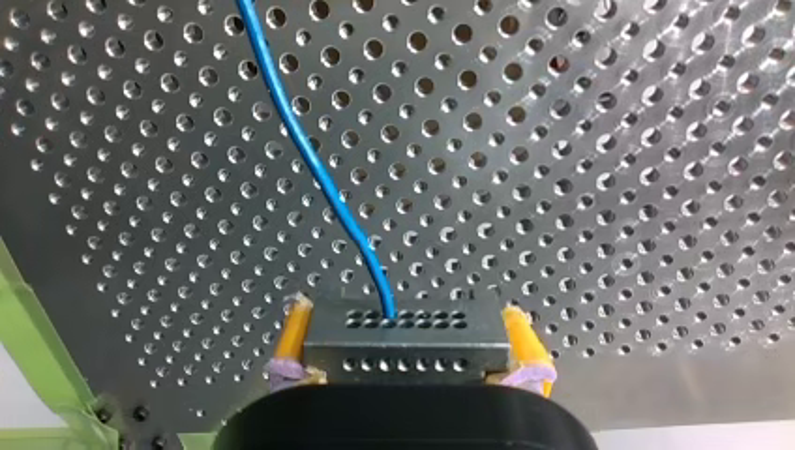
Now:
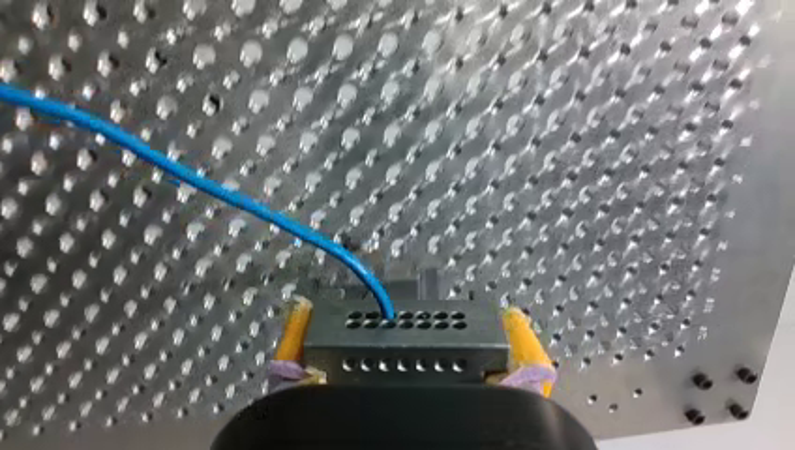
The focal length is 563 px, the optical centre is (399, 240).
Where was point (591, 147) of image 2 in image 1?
out of view
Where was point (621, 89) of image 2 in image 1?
out of view
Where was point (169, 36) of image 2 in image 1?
out of view
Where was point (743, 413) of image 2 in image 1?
out of view
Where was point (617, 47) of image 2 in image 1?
out of view
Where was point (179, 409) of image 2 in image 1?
out of view
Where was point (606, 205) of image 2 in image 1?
out of view
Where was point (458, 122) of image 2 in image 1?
out of view
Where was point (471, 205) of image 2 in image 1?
out of view
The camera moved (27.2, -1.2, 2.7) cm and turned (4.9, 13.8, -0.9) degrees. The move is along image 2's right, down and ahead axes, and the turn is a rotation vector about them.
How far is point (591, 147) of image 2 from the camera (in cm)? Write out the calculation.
Match in image 1: out of view, so can't triangulate
Estimated depth: about 28.5 cm
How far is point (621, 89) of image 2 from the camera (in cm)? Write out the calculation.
Match in image 1: out of view, so can't triangulate
Estimated depth: about 27.4 cm
